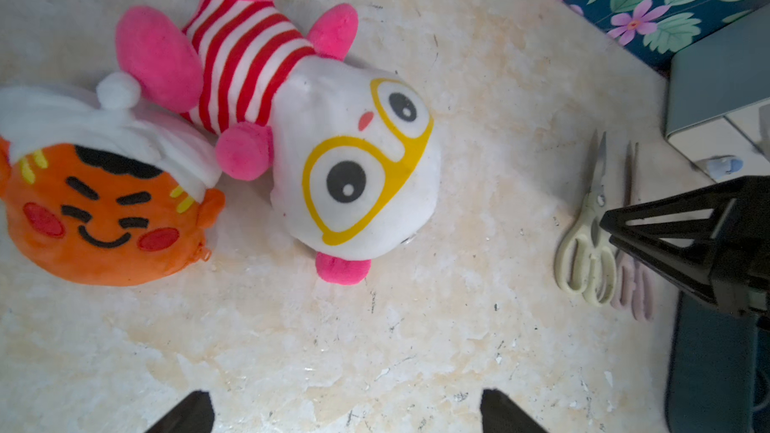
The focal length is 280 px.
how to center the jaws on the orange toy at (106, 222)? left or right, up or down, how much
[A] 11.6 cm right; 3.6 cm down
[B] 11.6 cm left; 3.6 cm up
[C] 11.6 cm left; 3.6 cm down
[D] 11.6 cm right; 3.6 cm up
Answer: B
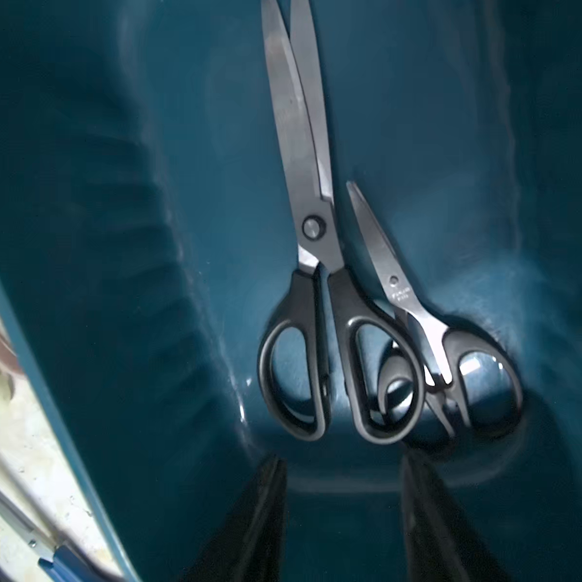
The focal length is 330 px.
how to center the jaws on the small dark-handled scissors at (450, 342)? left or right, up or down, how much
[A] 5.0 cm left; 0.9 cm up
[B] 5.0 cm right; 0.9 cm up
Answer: B
